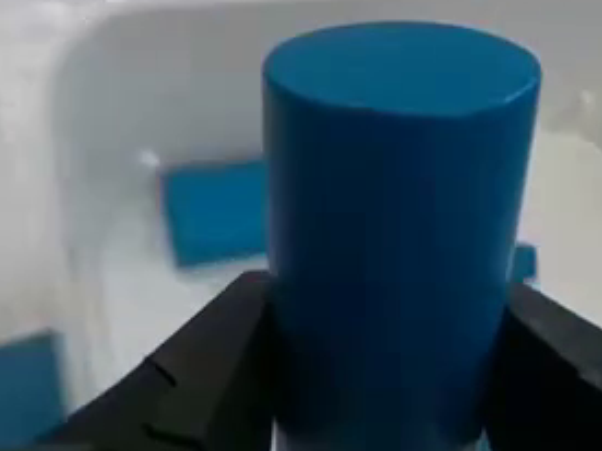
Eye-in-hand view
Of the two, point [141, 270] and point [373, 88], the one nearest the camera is point [373, 88].
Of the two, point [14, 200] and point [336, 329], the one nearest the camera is point [336, 329].
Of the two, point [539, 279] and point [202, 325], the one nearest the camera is point [202, 325].
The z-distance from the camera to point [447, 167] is 6.9 cm.
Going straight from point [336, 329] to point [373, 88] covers 2.7 cm.
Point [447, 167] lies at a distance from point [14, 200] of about 16.9 cm.
